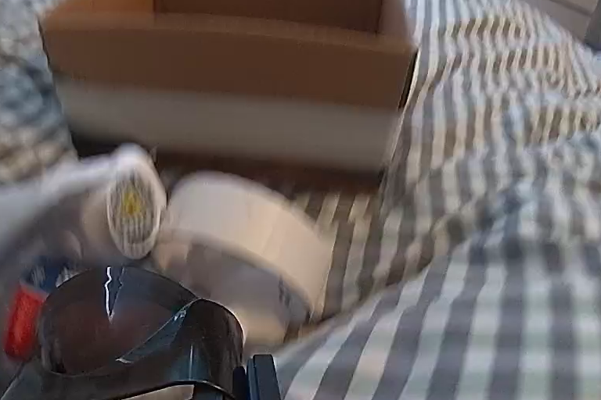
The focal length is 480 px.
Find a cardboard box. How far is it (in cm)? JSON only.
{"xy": [218, 55], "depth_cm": 24.4}
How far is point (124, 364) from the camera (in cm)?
10.4
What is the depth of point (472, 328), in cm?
14.7
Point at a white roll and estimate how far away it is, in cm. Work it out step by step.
Location: (232, 237)
Opposite edges: (173, 192), (315, 313)
Span in the image = sqrt((315 - 173)^2 + (313 - 192)^2) = 187 px
Physical span ≈ 8.0 cm
Distance = focal length * physical span / span in the image = 480 * 8.0 / 187 = 20.5 cm
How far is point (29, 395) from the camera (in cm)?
10.2
